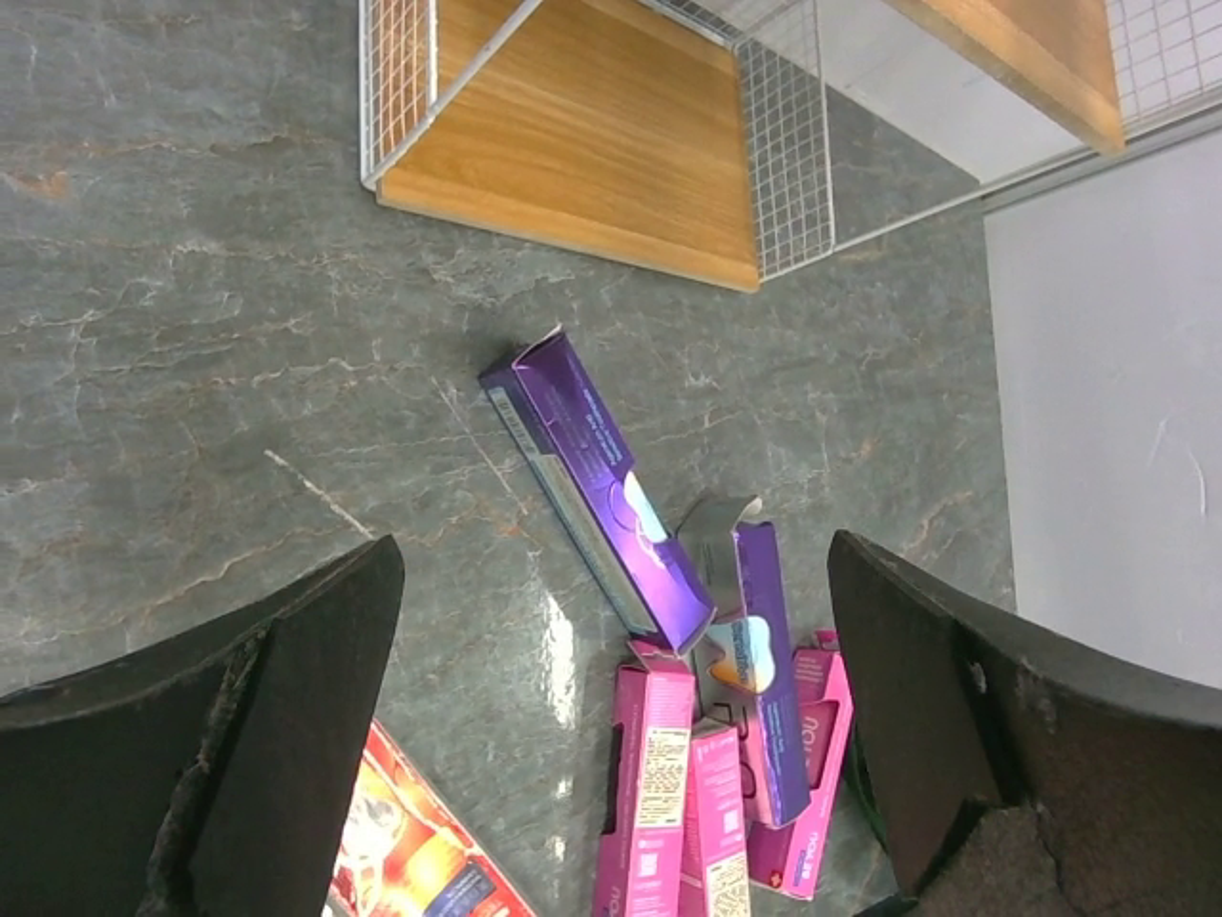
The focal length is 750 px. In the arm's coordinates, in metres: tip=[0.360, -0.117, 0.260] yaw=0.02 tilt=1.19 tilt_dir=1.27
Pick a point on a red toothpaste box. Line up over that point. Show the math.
Red toothpaste box: pixel (715, 889)
Going straight down, the gripper lands at: (282, 586)
Offset right in the picture ≈ 0.250 m
Offset up in the picture ≈ -0.174 m
Picture right, in the arm's axes = (cos(yaw), sin(yaw)) = (cos(0.02), sin(0.02)) = (1.000, 0.020)
Picture up, in the arm's axes = (-sin(yaw), cos(yaw)) = (-0.020, 1.000)
Move = offset right × picture right + offset up × picture up = 0.250 × (1.000, 0.020) + (-0.174) × (-0.020, 1.000) = (0.253, -0.169) m
Goal = tip + move = (0.360, -0.117) + (0.253, -0.169) = (0.613, -0.286) m
Distance to move = √(0.253² + (-0.169)²) = 0.304 m
Lined up to begin with (within 0.02 m)? 0.304 ≥ 0.02, so no
